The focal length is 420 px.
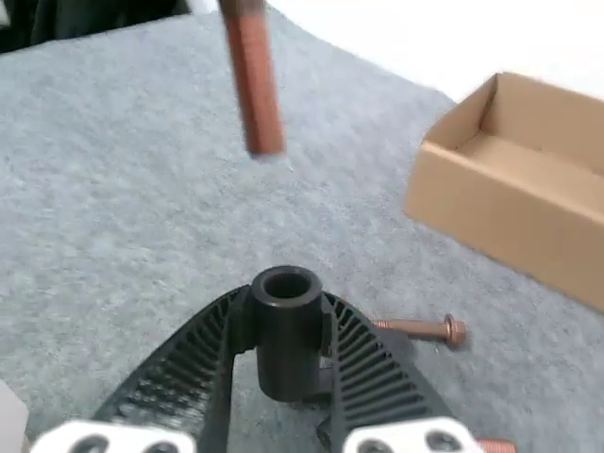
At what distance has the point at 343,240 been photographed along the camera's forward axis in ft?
1.086

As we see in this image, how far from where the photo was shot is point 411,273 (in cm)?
31.2

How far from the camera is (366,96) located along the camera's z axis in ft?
1.640

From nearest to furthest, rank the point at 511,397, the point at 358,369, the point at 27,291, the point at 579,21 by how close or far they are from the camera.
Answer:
1. the point at 358,369
2. the point at 511,397
3. the point at 27,291
4. the point at 579,21

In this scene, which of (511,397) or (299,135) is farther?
(299,135)

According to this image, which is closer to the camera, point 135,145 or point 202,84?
point 135,145

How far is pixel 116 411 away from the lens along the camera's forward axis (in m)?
0.079

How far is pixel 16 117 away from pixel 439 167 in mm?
406

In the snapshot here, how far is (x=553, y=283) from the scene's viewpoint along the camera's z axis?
304 mm

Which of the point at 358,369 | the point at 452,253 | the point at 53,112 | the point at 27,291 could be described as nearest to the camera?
the point at 358,369

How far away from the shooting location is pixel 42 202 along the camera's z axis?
337mm

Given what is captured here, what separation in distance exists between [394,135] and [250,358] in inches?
11.25

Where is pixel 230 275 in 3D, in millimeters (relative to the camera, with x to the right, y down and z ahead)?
(-56, 34, 298)

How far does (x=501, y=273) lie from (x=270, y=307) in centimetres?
25.5

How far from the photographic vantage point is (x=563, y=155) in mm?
423

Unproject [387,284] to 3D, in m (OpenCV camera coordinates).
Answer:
(0.054, 0.041, 0.303)

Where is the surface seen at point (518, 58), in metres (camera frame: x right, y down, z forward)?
(0.214, -0.173, 0.441)

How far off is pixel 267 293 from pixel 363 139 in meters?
0.333

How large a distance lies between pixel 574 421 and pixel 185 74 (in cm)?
49.7

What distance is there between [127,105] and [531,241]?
40.2cm

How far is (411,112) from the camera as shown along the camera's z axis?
1.578ft

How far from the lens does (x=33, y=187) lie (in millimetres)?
349

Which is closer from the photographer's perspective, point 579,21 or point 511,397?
point 511,397
